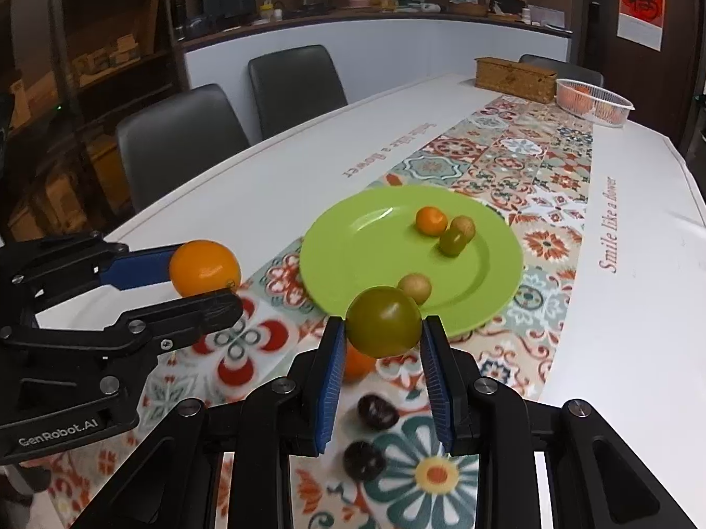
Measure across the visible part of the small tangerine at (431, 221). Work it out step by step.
Actual size: about 3.4 cm
Endpoints: (415, 220), (447, 223)
Size in pixels = sqrt((447 - 415)^2 + (223 - 220)^2) = 32 px
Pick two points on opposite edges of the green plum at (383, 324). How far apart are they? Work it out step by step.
Actual size: about 2.7 cm
Endpoints: (379, 286), (388, 357)
Size in pixels = sqrt((388 - 379)^2 + (357 - 286)^2) = 72 px
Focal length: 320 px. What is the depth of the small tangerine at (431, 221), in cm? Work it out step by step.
Depth = focal length * actual size / size in pixels = 320 * 3.4 / 32 = 34.0 cm
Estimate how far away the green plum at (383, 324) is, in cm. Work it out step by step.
Depth = focal length * actual size / size in pixels = 320 * 2.7 / 72 = 12.0 cm
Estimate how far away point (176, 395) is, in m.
0.203
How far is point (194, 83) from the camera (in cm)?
80.5
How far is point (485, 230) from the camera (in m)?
0.330
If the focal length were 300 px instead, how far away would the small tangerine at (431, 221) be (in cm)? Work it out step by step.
Depth = focal length * actual size / size in pixels = 300 * 3.4 / 32 = 31.9 cm
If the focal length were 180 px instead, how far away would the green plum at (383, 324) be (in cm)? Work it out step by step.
Depth = focal length * actual size / size in pixels = 180 * 2.7 / 72 = 6.8 cm
